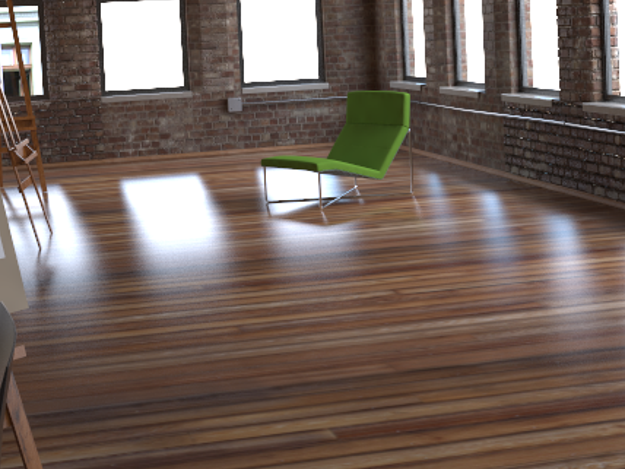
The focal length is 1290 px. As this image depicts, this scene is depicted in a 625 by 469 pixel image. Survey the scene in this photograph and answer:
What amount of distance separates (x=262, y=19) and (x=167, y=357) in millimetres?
8696

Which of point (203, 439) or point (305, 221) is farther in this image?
point (305, 221)

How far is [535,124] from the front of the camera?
1007cm

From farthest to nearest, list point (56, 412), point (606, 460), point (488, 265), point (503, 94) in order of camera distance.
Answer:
point (503, 94) > point (488, 265) > point (56, 412) > point (606, 460)

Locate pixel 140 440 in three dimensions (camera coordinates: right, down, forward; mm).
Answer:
(-577, 685, 4430)

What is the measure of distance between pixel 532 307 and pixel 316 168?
348cm

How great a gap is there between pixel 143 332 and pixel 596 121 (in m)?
4.35

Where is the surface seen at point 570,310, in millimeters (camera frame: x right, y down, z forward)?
(1171, 339, 5990)

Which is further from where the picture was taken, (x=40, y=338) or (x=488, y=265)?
(x=488, y=265)

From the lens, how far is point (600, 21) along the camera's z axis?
30.1 feet

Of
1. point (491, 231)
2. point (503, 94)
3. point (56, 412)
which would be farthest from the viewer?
point (503, 94)

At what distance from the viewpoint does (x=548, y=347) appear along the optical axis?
5.38 meters

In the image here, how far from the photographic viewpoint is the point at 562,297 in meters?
6.26

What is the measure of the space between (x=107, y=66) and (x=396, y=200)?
4.86 meters

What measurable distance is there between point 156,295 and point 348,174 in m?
3.29

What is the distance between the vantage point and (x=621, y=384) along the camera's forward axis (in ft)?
15.8

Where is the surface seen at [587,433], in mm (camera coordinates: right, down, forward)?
(889, 635, 4305)

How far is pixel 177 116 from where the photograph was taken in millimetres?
13494

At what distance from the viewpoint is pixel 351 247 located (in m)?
7.83

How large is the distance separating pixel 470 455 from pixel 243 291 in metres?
2.75

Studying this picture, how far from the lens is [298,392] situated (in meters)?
4.90

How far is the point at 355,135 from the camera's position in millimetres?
10128
